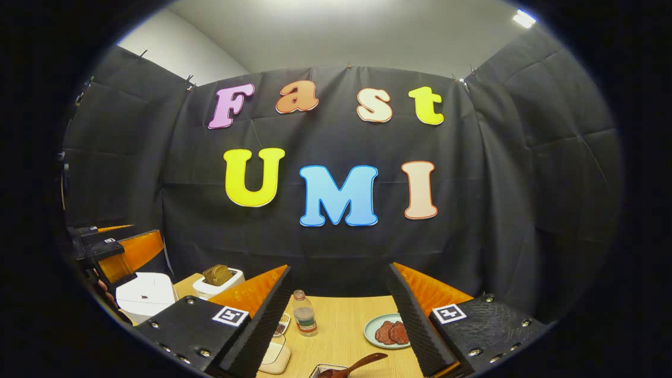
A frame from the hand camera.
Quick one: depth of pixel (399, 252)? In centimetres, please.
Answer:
approx. 76.2 centimetres
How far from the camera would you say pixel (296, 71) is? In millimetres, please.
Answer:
approx. 901 millimetres
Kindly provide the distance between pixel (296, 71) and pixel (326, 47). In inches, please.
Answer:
approx. 52.9 inches
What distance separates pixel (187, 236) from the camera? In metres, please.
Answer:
approx. 0.755 metres
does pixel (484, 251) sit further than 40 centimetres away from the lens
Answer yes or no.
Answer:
yes
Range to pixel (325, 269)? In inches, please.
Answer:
approx. 29.9 inches
